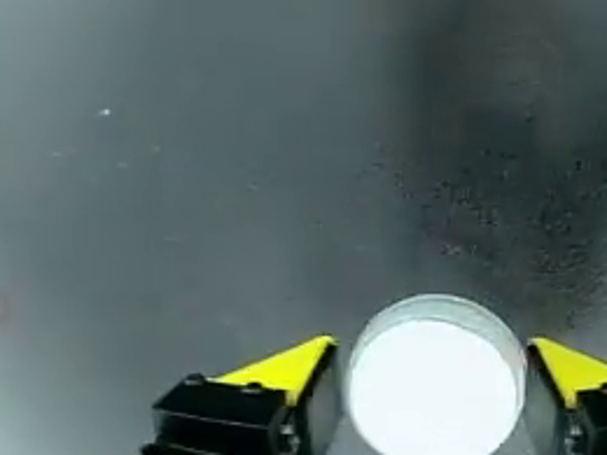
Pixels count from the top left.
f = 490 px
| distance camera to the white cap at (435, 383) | 9.4 centimetres |
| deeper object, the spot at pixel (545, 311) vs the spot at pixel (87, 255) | The spot at pixel (87, 255) |
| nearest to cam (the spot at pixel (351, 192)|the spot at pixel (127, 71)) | The spot at pixel (351, 192) |
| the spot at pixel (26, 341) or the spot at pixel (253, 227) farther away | The spot at pixel (26, 341) |
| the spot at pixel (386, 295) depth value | 13.9 centimetres |
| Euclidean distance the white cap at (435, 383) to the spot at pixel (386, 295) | 4.7 centimetres |
